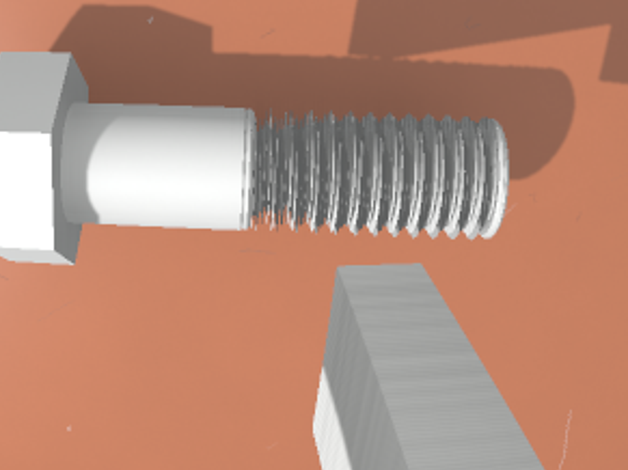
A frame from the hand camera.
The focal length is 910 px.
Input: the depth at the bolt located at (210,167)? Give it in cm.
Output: 13.3 cm
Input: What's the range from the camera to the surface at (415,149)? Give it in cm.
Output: 13.8 cm
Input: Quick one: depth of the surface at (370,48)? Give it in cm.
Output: 15.3 cm
